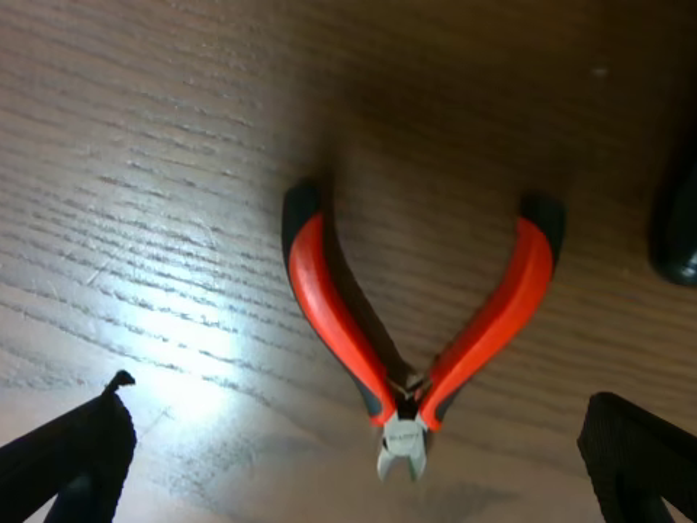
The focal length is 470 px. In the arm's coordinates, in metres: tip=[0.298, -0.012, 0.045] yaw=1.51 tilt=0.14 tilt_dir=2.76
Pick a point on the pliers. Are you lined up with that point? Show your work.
Pliers: at (407, 406)
Where the gripper would land: (346, 329)
Gap right in the image ≈ 0.020 m
Gap up in the image ≈ -0.031 m
Image right, in the arm's axes = (cos(yaw), sin(yaw)) = (cos(1.51), sin(1.51)) = (0.061, 0.998)
Image up, in the arm's axes = (-sin(yaw), cos(yaw)) = (-0.998, 0.061)
Move = gap right × image right + gap up × image up = 0.020 × (0.061, 0.998) + (-0.031) × (-0.998, 0.061) = (0.032, 0.018) m
New position = tip + move = (0.298, -0.012) + (0.032, 0.018) = (0.330, 0.006) m
Length of the move = √(0.032² + 0.018²) = 0.037 m
Lined up (within 0.02 m)? 0.037 ≥ 0.02, so no
